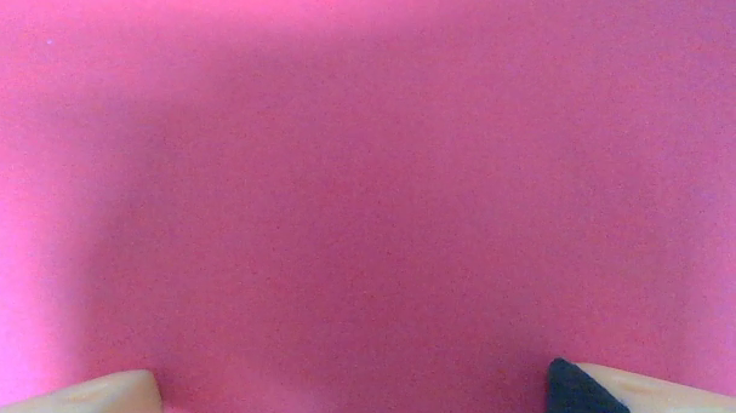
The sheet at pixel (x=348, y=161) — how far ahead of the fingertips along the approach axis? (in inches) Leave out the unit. 0.5
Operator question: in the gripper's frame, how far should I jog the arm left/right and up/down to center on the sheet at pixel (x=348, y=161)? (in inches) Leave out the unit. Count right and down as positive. [-0.1, -1.7]
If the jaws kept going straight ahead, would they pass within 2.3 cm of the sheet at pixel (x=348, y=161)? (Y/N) N
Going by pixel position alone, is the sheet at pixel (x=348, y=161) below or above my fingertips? above
